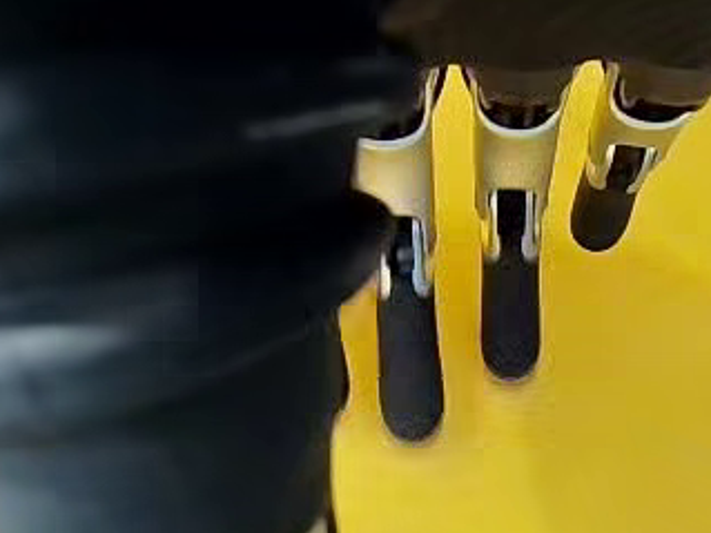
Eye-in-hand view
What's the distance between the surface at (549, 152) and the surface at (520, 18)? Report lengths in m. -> 0.058 meters
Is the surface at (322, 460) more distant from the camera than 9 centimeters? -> No
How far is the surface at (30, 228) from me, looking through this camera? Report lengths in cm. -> 4.9 centimeters
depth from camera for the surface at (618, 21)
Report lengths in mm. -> 70 millimeters
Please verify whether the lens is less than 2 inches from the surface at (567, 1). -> No
